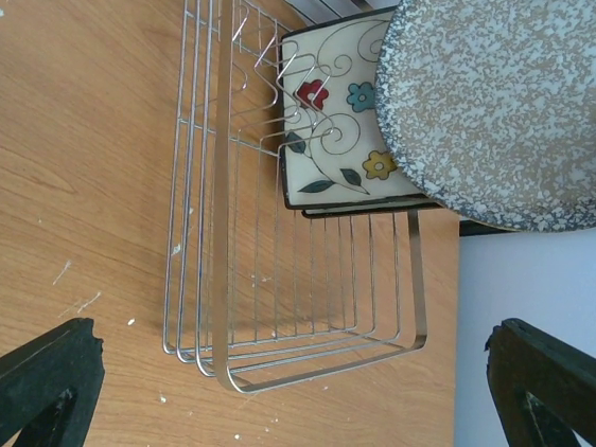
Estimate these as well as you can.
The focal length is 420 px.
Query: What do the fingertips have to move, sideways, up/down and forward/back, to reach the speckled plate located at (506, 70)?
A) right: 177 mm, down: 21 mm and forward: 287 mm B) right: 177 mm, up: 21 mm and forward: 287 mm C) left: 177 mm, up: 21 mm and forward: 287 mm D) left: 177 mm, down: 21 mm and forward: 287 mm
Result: B
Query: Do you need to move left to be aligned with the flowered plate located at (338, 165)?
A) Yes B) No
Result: B
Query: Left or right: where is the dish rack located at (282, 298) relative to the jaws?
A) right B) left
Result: B
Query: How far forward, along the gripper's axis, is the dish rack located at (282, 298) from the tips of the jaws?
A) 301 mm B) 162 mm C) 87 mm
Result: A
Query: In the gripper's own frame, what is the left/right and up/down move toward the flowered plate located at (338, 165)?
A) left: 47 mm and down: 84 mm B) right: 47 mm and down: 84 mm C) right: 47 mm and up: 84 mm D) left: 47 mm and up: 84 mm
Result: B
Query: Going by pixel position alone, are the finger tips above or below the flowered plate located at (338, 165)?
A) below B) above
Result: A
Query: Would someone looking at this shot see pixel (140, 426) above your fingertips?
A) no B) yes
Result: A
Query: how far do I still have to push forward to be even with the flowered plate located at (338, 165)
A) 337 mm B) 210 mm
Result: A
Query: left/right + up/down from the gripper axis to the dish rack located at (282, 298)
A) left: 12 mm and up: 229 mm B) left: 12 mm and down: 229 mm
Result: B
